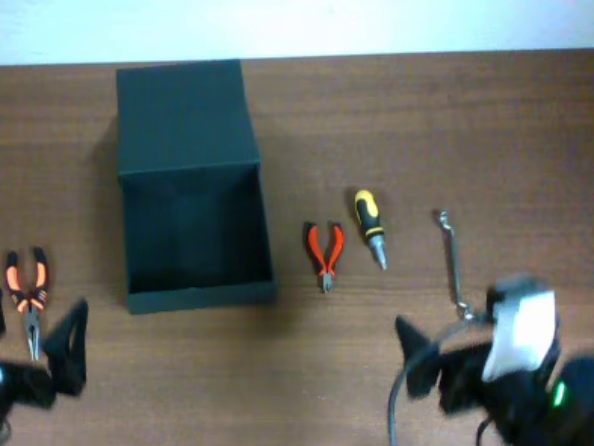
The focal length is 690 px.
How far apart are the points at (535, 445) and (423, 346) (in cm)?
11.8
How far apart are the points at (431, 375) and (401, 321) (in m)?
0.07
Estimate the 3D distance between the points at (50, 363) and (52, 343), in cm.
2.3
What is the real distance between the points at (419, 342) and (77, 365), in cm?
30.8
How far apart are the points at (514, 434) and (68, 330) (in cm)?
38.6
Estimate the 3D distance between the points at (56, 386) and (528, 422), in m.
0.40
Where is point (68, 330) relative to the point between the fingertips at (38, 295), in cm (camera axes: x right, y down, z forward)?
4.1, 2.8, -5.8
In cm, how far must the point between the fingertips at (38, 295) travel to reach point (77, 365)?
8.6
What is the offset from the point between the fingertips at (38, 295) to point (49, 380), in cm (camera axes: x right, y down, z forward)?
2.1, 7.3, -4.9
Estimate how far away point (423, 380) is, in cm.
61.7
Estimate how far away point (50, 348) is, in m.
0.57
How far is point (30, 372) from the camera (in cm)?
57.5
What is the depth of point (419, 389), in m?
0.62
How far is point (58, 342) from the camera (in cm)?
57.9
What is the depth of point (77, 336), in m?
0.63
